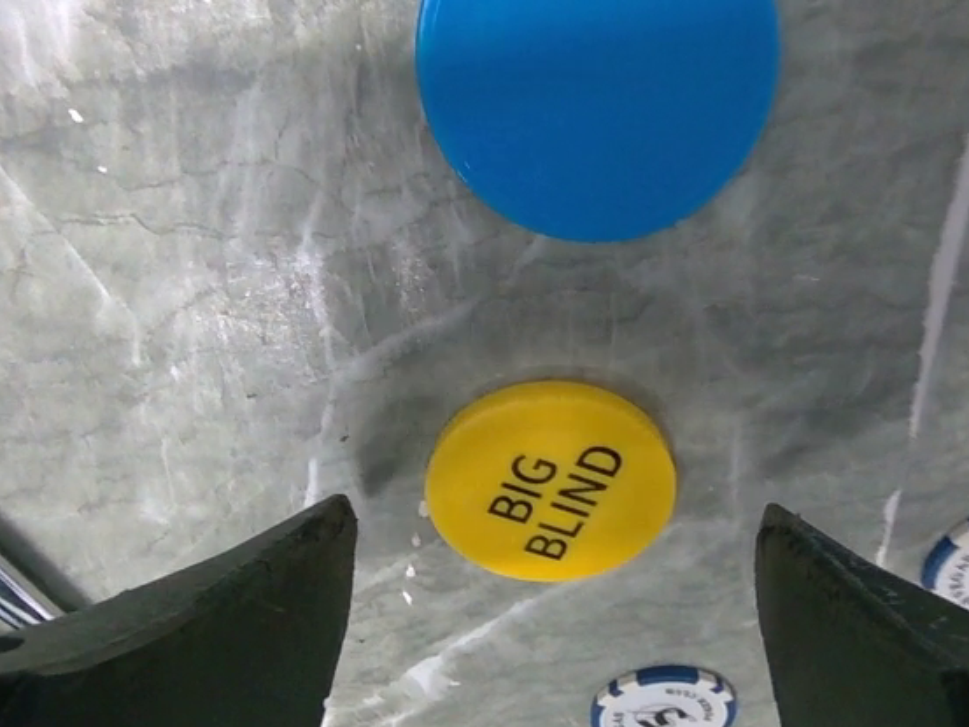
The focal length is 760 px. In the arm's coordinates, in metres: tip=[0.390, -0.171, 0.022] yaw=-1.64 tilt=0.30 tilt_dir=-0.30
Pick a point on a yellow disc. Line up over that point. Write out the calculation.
Yellow disc: at (549, 486)
Where the gripper would land: (555, 501)
Offset right in the image ≈ 0.000 m
Offset up in the image ≈ 0.004 m
Image right, in the arm's axes = (cos(yaw), sin(yaw)) = (cos(-1.64), sin(-1.64)) = (-0.069, -0.998)
Image up, in the arm's axes = (-sin(yaw), cos(yaw)) = (0.998, -0.069)
Move = offset right × image right + offset up × image up = 0.000 × (-0.069, -0.998) + 0.004 × (0.998, -0.069) = (0.004, 0.000) m
New position = tip + move = (0.390, -0.171) + (0.004, 0.000) = (0.394, -0.171) m
Length of the move = √(0.004² + 0.000²) = 0.004 m
Lined up to begin with (within 0.02 m)? 0.004 < 0.02, so yes
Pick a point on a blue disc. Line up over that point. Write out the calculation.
Blue disc: at (596, 100)
Where the gripper would land: (555, 501)
Offset right in the image ≈ 0.007 m
Offset up in the image ≈ 0.077 m
Image right, in the arm's axes = (cos(yaw), sin(yaw)) = (cos(-1.64), sin(-1.64)) = (-0.069, -0.998)
Image up, in the arm's axes = (-sin(yaw), cos(yaw)) = (0.998, -0.069)
Move = offset right × image right + offset up × image up = 0.007 × (-0.069, -0.998) + 0.077 × (0.998, -0.069) = (0.076, -0.012) m
New position = tip + move = (0.390, -0.171) + (0.076, -0.012) = (0.466, -0.183) m
Length of the move = √(0.076² + (-0.012)²) = 0.077 m
Lined up to begin with (within 0.02 m)? 0.077 ≥ 0.02, so no
